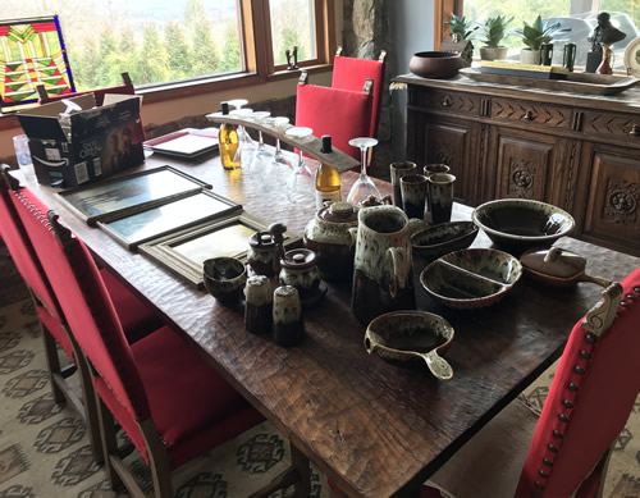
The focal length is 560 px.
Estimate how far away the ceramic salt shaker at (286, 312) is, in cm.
110.5
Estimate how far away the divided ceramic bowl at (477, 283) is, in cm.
124.9
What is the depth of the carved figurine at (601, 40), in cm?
269.7
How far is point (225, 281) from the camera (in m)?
1.266
